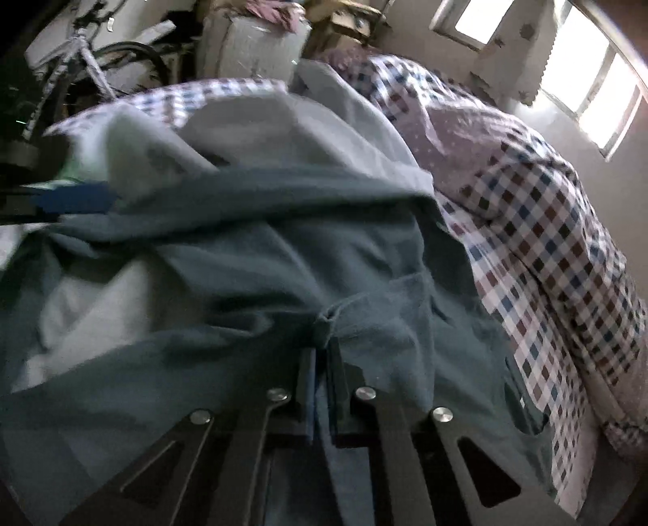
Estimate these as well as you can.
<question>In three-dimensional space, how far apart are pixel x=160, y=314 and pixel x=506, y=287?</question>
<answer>46 cm.</answer>
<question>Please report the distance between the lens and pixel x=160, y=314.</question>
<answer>13 cm.</answer>
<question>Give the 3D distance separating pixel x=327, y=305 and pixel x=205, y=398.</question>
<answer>9 cm.</answer>
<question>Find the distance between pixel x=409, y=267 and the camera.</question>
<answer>19 cm.</answer>
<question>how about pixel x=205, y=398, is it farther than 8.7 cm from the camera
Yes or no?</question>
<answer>Yes.</answer>
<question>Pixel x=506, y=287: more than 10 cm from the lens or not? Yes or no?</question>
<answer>Yes.</answer>
